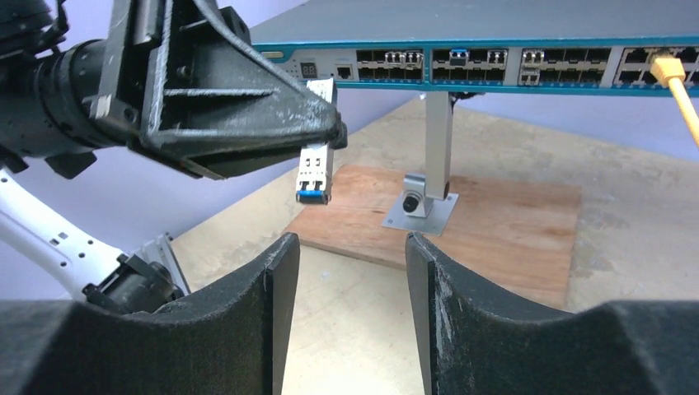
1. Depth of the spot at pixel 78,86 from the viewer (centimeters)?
Depth: 17.8 cm.
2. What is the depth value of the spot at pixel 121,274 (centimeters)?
The spot at pixel 121,274 sits about 42.0 cm away.
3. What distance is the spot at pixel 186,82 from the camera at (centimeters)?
The spot at pixel 186,82 sits about 17.0 cm away.
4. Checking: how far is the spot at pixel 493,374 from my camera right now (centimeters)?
About 6.0 cm from the camera.
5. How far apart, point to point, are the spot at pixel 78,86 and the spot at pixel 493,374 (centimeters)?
22.0 cm
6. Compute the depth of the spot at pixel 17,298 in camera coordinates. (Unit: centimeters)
About 60.6 cm.
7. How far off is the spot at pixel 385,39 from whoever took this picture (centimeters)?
Around 29.7 cm.
